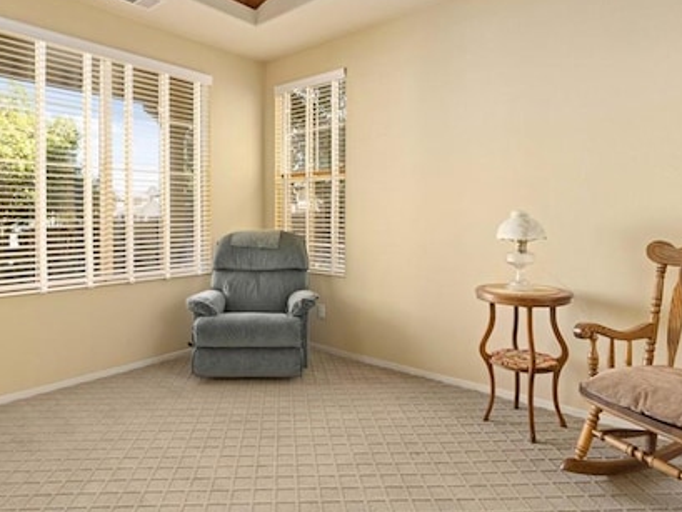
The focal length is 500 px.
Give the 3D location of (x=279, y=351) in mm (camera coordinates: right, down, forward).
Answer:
(-446, 667, 3586)

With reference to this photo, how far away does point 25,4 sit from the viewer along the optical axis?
3.08 meters

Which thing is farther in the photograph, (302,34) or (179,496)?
(302,34)

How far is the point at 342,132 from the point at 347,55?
0.63 meters

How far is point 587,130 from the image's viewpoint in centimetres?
293

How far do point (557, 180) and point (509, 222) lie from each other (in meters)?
0.48

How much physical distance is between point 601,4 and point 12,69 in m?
3.61

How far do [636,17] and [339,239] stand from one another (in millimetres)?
2556

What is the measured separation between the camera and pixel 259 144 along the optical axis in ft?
15.7

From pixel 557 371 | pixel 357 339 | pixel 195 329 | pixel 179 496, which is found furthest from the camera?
pixel 357 339

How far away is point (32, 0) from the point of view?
3112 mm

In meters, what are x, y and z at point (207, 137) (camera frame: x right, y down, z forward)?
(-1.18, -1.05, 4.31)

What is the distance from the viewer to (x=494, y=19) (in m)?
3.25

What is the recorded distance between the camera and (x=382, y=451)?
2617 millimetres

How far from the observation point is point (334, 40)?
4.14 meters

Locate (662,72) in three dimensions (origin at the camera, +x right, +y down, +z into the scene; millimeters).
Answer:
(1690, -972, 2655)

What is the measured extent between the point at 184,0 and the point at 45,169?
1.50 metres

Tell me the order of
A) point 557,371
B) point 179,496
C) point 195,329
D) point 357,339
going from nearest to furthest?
1. point 179,496
2. point 557,371
3. point 195,329
4. point 357,339

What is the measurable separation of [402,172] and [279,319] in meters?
1.44

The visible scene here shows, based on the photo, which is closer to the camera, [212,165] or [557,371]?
[557,371]

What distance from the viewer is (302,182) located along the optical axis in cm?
457

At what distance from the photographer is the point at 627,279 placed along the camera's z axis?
285 centimetres

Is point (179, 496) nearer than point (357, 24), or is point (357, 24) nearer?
point (179, 496)
